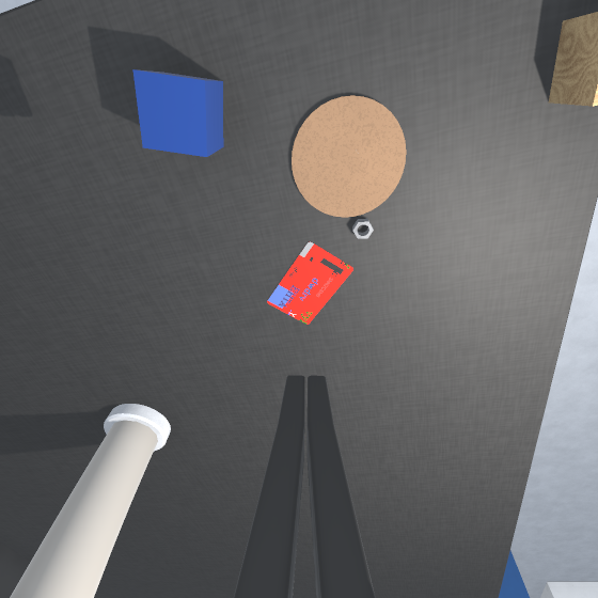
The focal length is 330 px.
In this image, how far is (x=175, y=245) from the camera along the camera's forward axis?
32.6 cm

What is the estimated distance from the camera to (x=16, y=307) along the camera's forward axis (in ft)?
1.254

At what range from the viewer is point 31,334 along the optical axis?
0.405m

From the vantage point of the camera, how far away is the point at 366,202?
11.33 inches

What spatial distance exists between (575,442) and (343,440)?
4.889 feet

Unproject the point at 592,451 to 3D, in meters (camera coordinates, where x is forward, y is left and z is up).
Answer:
(1.419, -1.267, -0.658)

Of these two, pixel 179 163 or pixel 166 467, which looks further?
pixel 166 467

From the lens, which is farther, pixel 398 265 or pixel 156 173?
pixel 398 265

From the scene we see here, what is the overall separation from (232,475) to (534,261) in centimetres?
53.3

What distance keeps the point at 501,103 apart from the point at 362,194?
118mm

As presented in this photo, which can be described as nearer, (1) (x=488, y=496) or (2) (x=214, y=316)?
(2) (x=214, y=316)

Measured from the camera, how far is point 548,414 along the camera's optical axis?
1.312 metres

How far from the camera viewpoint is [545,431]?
53.90 inches

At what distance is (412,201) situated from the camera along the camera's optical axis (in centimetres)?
28.9

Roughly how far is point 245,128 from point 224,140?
0.065 feet

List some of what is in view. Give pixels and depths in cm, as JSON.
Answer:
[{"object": "cube", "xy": [179, 112], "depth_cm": 22.1}, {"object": "nut", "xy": [364, 234], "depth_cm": 30.2}, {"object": "coaster", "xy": [348, 156], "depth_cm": 26.8}, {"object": "card", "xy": [310, 283], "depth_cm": 34.0}]

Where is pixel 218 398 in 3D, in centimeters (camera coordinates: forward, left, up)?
(44.9, 11.0, -13.7)

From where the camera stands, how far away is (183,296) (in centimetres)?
35.9
